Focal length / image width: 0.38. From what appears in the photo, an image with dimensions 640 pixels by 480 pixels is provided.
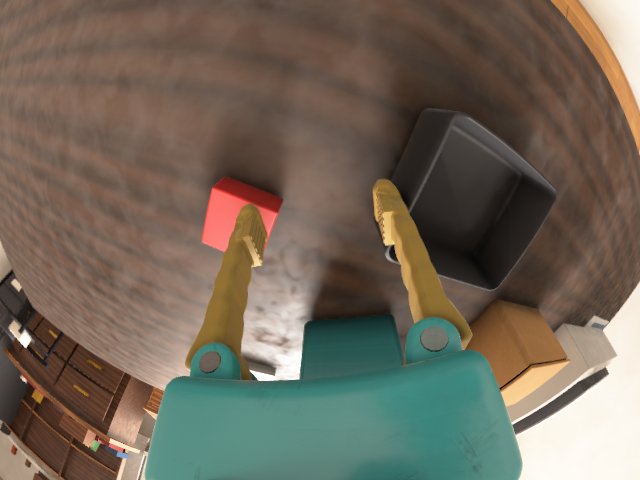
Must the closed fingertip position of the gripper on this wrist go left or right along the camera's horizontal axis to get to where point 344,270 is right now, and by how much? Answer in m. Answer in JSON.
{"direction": "right", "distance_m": 0.028}

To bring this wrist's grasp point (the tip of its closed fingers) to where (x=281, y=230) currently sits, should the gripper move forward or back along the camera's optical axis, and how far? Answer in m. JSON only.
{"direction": "forward", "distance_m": 0.059}

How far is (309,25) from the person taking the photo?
0.135 metres

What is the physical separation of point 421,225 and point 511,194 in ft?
0.369

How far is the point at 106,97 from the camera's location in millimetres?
152

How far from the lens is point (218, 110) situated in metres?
0.173

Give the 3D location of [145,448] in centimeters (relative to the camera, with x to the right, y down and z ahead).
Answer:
(-204.6, 244.4, 151.1)

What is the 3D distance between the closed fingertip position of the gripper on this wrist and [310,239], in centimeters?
6.7

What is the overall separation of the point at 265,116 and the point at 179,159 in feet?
0.311

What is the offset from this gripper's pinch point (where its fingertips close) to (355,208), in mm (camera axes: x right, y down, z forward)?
(34, -8, 45)

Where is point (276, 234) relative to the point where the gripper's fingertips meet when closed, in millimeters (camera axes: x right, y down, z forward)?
(-42, 15, 62)

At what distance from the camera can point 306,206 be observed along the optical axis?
0.723 ft

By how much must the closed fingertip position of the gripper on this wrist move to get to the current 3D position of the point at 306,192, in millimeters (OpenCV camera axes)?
(-10, -22, 38)

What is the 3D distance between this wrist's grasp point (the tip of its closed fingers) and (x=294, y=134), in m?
0.070

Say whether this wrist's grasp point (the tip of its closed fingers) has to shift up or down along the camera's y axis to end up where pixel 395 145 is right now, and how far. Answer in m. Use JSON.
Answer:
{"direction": "up", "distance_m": 0.060}

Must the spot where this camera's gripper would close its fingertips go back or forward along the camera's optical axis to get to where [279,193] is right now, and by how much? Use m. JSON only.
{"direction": "forward", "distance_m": 0.039}

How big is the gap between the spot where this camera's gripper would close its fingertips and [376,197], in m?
0.044

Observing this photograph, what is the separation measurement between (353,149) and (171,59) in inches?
7.41

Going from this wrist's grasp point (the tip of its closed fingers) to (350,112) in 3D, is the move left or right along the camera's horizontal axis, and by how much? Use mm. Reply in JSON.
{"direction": "right", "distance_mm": 26}

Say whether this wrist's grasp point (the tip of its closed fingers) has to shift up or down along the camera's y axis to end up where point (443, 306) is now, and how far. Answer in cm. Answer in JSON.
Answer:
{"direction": "down", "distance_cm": 4.5}
